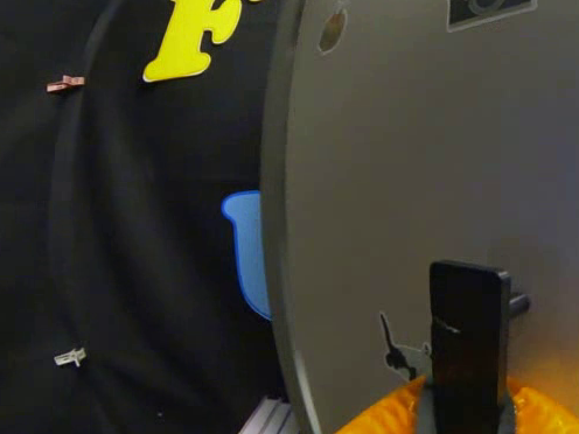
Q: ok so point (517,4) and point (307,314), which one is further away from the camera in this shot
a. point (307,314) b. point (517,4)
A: a
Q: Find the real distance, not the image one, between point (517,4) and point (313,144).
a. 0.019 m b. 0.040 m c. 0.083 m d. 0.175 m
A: d
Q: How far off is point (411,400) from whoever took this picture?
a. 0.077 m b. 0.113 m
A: b
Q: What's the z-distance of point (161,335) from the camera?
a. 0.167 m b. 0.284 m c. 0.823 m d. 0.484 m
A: c
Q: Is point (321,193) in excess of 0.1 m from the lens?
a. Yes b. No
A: a
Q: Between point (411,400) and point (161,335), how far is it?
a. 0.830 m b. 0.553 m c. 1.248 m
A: a
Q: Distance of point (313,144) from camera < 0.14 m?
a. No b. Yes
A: a
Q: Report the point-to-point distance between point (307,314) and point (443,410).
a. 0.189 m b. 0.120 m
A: a
